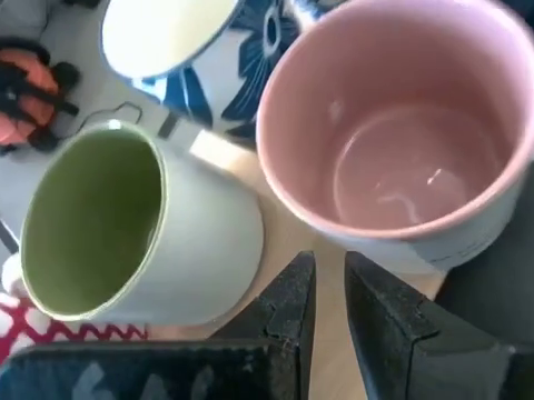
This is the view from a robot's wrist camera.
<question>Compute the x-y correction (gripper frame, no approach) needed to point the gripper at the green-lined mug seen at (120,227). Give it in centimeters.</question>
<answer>left: 12.1 centimetres, then down: 3.6 centimetres</answer>
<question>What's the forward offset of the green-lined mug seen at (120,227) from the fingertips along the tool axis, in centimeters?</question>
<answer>10.9 centimetres</answer>
